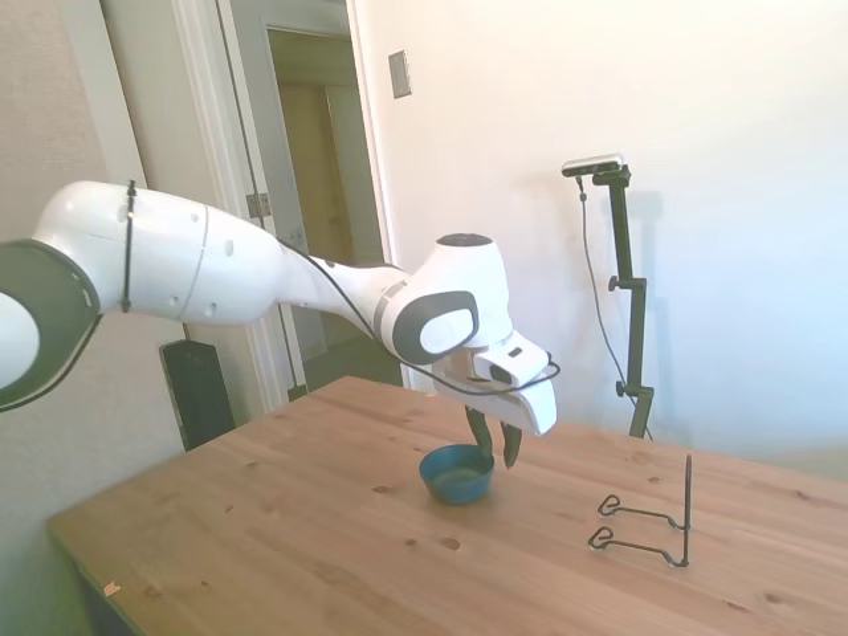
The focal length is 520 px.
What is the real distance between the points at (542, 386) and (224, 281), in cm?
39.1
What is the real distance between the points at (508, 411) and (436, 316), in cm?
19.1
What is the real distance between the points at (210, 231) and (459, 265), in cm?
27.1
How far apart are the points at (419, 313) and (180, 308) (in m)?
0.236
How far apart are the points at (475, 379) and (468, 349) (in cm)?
5.6
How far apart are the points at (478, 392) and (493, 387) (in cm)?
3.2
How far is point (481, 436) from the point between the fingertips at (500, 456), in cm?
4.3
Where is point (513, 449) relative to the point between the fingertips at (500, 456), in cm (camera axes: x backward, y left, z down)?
3.7, -1.3, -1.9
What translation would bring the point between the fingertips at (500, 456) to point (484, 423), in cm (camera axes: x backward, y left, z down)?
1.2, 2.5, -5.2
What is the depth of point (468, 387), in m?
0.722
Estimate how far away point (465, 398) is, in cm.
73.8
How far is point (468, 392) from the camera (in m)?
0.727
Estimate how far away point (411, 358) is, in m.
0.583
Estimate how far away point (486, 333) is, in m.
0.636
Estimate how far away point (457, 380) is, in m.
0.734
